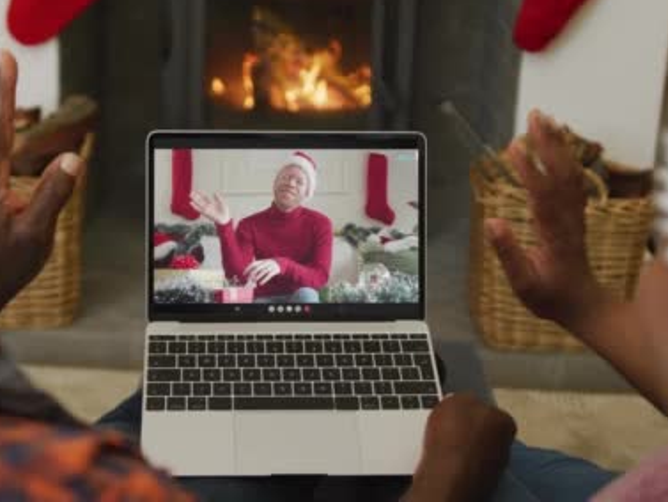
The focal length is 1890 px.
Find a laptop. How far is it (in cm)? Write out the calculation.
Position in the image: (286, 302)
Endpoints: (282, 135), (289, 472)
Span in the image = √((289 − 282)² + (472 − 135)²) = 337 px
Real span ≈ 35.0 cm
Distance from the camera = focal length × real span / span in the image = 1890 × 35.0 / 337 = 196.3 cm
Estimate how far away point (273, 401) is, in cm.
185.5
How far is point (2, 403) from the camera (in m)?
1.287
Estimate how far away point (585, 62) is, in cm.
274.7
